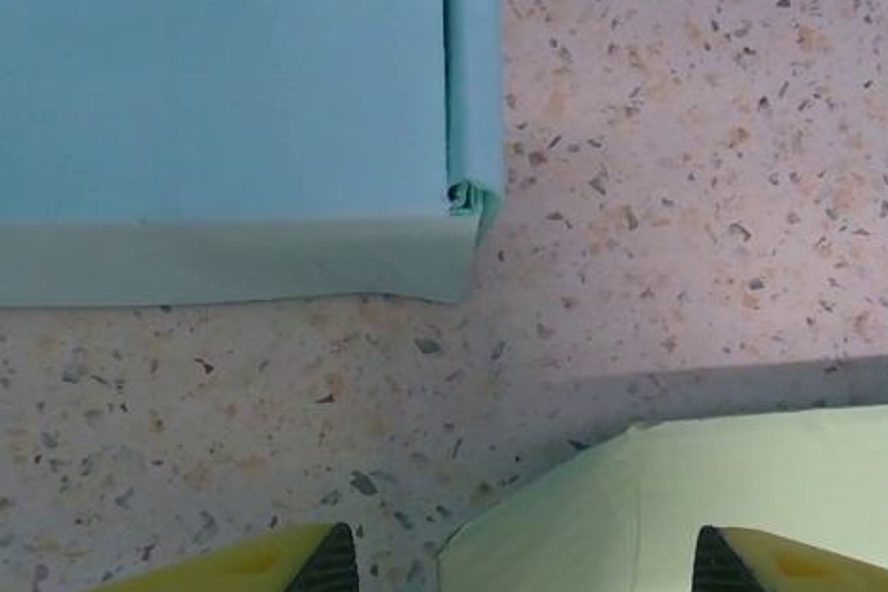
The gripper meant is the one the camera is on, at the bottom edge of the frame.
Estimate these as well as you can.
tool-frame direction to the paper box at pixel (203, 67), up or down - Up
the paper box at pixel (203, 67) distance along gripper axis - 2.7 cm
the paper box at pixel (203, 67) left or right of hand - Left
